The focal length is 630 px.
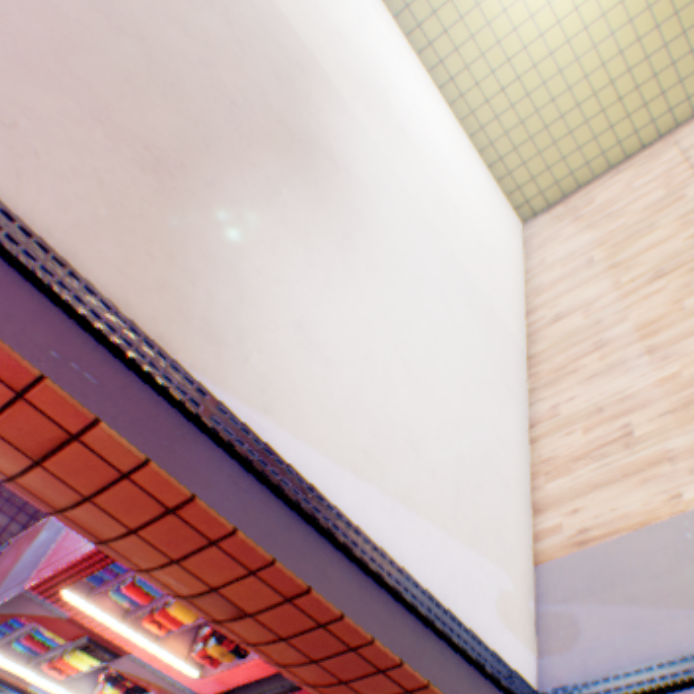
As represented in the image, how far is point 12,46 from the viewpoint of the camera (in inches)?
108

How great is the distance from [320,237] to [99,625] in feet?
9.06

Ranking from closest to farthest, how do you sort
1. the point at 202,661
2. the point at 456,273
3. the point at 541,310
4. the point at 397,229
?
the point at 202,661
the point at 397,229
the point at 456,273
the point at 541,310

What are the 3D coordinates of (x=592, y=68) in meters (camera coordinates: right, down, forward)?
(3.06, -3.37, 7.93)

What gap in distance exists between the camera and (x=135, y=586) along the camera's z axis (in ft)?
13.2

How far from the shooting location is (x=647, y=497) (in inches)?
150

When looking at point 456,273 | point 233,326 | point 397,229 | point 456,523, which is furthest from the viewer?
point 456,273

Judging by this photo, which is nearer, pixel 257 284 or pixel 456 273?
pixel 257 284

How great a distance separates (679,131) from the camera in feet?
26.0

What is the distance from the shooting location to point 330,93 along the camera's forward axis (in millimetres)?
5256

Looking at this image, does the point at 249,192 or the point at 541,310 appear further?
the point at 541,310

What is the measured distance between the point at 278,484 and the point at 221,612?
622 mm

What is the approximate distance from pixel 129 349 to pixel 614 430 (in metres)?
3.60

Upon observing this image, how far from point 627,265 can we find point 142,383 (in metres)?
5.41

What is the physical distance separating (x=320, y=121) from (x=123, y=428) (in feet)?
10.8

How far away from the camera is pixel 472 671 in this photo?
289 cm

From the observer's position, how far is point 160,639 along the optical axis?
4201 mm

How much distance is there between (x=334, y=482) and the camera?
2852 mm

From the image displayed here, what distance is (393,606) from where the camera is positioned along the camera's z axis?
2697 millimetres

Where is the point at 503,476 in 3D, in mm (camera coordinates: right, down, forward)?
(1143, 942, 4370)

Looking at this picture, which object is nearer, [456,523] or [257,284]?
[257,284]

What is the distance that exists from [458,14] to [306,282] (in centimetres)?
594

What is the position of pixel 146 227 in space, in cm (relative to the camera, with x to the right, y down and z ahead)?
(-77, -45, 278)
